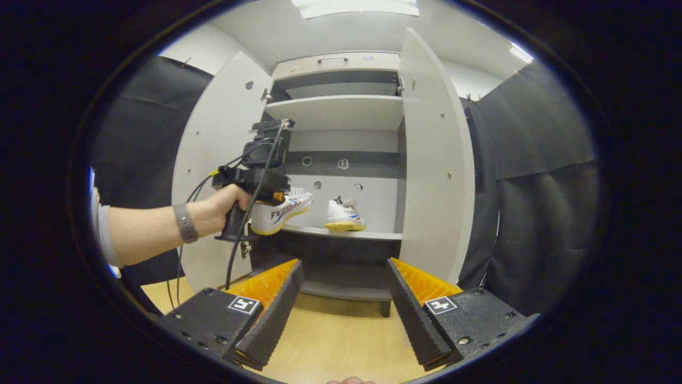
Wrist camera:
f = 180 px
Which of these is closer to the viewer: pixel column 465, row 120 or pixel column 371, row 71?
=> Pixel column 465, row 120.
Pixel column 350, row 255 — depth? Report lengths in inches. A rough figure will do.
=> 26 inches.
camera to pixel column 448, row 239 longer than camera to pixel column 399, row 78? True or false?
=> False.
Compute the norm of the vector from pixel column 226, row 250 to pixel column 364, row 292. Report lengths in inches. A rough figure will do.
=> 16 inches.
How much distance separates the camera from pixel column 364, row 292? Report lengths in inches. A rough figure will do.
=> 16 inches.
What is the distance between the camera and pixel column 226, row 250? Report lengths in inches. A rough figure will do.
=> 15 inches.
